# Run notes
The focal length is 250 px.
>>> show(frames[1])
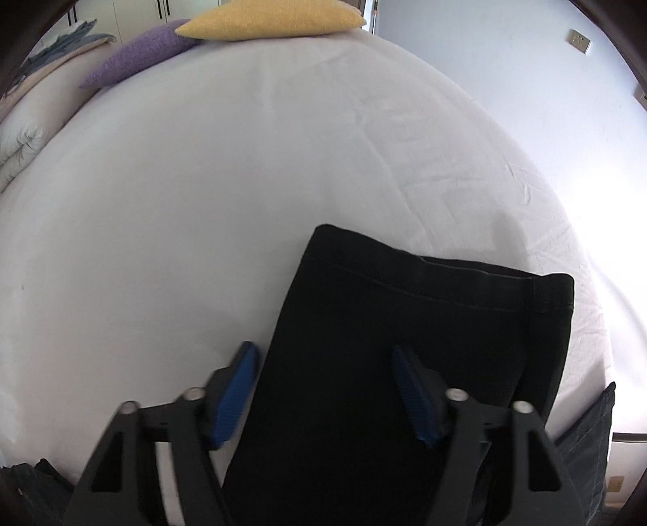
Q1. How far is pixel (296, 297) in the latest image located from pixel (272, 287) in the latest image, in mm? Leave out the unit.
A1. 19

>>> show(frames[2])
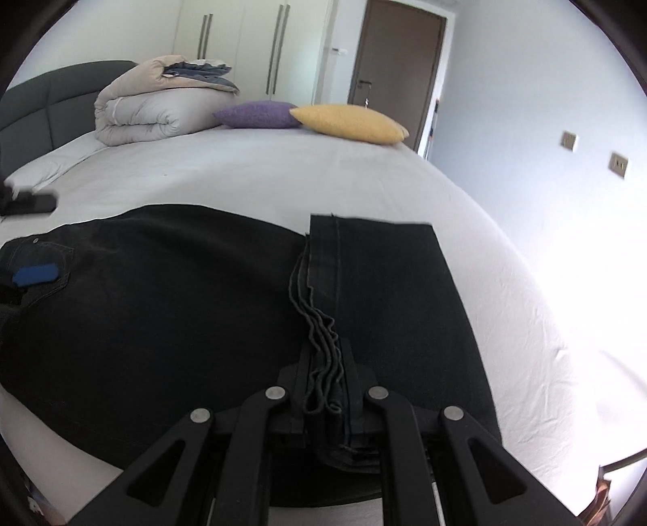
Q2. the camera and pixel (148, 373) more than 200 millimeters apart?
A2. No.

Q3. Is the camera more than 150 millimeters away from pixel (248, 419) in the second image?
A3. No.

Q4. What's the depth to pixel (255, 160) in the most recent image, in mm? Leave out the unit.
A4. 502

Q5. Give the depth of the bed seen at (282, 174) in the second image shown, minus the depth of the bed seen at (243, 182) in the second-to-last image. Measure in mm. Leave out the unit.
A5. 241

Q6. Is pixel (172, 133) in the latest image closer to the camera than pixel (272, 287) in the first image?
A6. No.

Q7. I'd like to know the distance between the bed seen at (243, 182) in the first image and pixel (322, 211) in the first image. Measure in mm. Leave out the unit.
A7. 77

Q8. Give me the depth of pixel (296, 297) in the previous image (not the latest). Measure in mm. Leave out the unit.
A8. 157

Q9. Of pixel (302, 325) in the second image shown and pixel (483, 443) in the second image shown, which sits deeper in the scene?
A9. pixel (302, 325) in the second image shown

